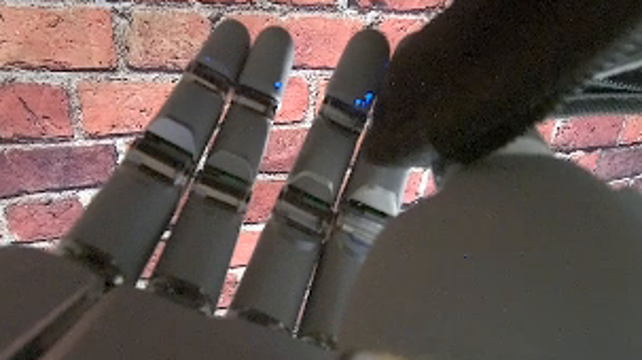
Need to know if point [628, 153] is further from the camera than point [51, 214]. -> Yes.
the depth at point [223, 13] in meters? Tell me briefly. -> Around 0.525 m.
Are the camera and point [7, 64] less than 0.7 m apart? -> Yes.
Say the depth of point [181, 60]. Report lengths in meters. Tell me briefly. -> Close to 0.529 m.
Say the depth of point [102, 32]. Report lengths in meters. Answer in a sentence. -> I'd say 0.489 m.
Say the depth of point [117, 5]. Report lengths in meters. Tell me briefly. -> About 0.485 m.
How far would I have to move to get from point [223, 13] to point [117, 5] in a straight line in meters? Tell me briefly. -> Around 0.110 m, point to point.
